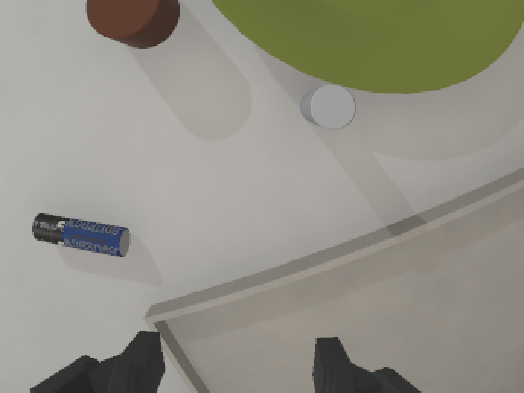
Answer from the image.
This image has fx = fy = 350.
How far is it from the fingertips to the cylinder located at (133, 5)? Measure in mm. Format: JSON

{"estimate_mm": 164}

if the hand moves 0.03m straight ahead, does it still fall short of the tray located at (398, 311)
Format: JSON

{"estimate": true}

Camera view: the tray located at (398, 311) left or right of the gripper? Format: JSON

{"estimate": "right"}

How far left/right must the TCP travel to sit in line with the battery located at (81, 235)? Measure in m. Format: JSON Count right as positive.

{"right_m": -0.098}

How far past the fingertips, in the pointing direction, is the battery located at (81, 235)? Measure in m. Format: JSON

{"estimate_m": 0.063}

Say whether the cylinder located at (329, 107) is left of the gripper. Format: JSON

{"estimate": false}

